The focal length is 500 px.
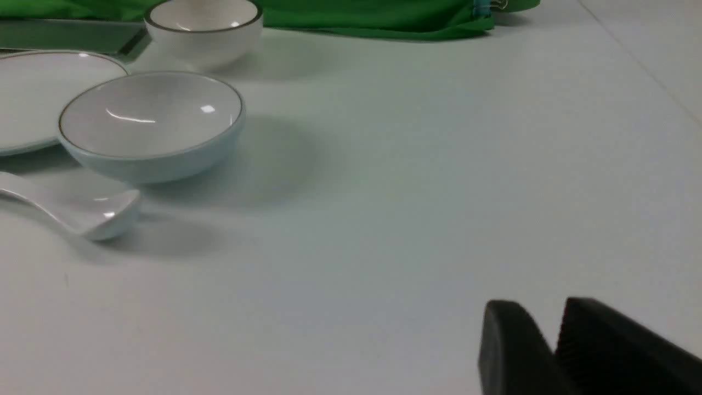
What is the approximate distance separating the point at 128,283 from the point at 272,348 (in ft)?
0.32

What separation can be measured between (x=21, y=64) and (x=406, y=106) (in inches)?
14.74

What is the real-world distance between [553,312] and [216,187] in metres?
0.24

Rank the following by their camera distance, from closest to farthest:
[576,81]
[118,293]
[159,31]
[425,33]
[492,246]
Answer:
[118,293], [492,246], [159,31], [576,81], [425,33]

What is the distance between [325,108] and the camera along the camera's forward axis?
46.2cm

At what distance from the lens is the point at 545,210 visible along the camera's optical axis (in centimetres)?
35.7

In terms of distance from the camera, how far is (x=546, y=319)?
0.28m

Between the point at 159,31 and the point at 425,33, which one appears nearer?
the point at 159,31

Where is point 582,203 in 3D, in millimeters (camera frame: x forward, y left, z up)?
(366, -162, 2)

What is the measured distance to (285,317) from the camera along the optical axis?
277 mm

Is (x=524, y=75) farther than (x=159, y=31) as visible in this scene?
Yes

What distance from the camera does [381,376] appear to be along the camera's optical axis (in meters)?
0.25

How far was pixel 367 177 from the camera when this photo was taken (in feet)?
1.25

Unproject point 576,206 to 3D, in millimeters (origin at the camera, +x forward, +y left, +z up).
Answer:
(363, -156, 0)

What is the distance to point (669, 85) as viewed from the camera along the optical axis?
528 millimetres

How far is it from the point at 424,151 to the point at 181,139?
0.20 metres

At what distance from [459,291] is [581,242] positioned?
0.327ft

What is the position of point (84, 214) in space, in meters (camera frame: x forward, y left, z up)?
(0.335, 0.185, -0.005)

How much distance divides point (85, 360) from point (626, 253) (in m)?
0.32

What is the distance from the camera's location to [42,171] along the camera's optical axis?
37.4 cm

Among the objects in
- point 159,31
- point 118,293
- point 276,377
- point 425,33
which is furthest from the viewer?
point 425,33

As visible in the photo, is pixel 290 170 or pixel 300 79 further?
pixel 300 79

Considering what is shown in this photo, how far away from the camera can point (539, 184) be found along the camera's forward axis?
383mm
